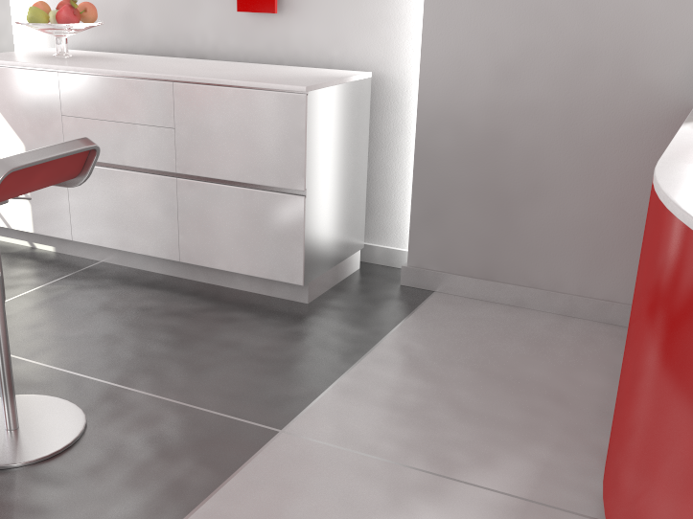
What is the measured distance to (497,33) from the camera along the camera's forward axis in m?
3.30

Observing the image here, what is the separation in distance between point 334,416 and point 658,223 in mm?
1213

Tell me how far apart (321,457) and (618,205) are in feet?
5.31

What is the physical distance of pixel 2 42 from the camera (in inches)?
173

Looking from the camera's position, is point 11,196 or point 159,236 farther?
point 159,236

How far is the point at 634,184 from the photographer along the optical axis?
3.23 meters

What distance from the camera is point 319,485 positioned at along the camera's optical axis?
2.23 metres

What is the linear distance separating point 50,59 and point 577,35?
7.49ft

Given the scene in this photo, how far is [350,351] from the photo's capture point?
3.05 metres

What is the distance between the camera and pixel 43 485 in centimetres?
218

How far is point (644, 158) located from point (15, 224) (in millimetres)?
2804

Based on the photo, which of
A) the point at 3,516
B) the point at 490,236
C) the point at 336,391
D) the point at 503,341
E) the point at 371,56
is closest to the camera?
the point at 3,516

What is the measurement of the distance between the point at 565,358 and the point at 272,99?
4.74ft

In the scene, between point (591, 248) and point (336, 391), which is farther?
point (591, 248)

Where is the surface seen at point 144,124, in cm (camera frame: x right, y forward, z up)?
(-84, 354, 56)

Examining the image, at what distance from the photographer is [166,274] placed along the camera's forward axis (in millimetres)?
3768

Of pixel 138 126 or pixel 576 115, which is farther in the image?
pixel 138 126

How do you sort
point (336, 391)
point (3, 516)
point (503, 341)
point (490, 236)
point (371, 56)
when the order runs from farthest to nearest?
1. point (371, 56)
2. point (490, 236)
3. point (503, 341)
4. point (336, 391)
5. point (3, 516)

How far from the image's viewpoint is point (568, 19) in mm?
3175

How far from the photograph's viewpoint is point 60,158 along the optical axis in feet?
7.11

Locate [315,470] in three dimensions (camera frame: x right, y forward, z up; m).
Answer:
(-0.08, 2.30, -0.58)

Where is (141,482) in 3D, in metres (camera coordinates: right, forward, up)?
(-0.54, 2.21, -0.59)

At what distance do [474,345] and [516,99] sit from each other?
0.97 meters
